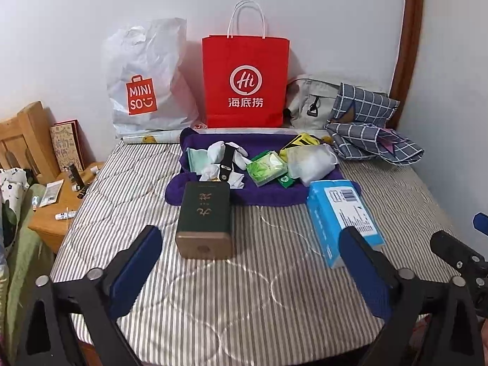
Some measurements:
> If a slot were cut just big enough for the dark green box located at [206, 219] to pass through lying flat, could the white Miniso bag located at [144, 83] also pass through it?
[A] yes [B] no
[B] no
> Compared with panning left, does panning the camera right carry less or more chance of the blue box located at [343, 218] blocking the middle of the view?
[A] less [B] more
[B] more
> Would a sleeve tailored to the white Miniso bag located at [144, 83] be too loose on the green tissue pack?
[A] yes [B] no
[A] yes
